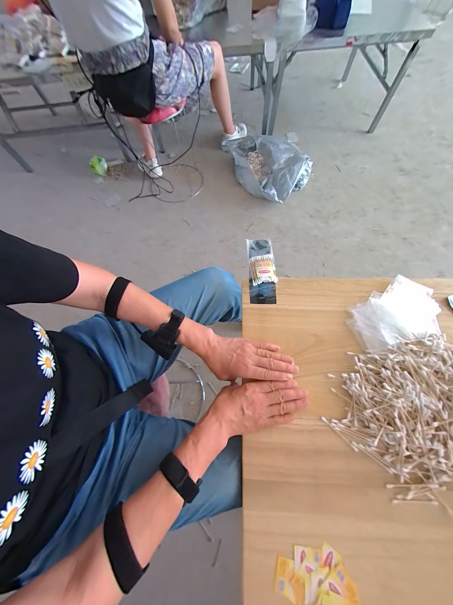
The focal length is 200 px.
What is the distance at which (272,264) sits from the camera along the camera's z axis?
48.4cm

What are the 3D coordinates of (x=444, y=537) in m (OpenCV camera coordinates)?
(0.329, 0.355, 0.300)

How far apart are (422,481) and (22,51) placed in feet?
7.202

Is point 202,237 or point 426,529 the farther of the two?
point 202,237

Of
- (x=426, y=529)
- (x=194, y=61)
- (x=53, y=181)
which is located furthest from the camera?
(x=53, y=181)

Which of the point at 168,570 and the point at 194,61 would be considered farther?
the point at 194,61

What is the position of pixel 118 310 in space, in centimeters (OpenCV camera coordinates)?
(-18.2, 1.3, 33.6)

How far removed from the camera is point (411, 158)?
1287 millimetres

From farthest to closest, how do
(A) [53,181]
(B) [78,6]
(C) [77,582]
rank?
1. (A) [53,181]
2. (B) [78,6]
3. (C) [77,582]

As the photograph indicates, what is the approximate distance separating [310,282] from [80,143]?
6.029 ft

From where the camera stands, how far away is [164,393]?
468 millimetres

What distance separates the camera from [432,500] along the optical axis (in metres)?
0.313

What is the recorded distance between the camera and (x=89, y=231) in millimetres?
1274

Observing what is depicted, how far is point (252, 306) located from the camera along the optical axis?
454 millimetres

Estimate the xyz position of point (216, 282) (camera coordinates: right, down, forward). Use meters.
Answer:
(-0.025, -0.049, 0.492)

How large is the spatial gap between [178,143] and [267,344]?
1531 mm

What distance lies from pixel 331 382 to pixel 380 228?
1145 millimetres

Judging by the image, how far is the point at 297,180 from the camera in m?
1.218

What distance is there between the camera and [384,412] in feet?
1.143

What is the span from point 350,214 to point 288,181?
0.412 meters

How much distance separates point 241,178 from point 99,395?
4.446 ft

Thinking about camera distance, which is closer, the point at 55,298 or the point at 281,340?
the point at 55,298

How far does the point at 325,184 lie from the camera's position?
4.036 feet
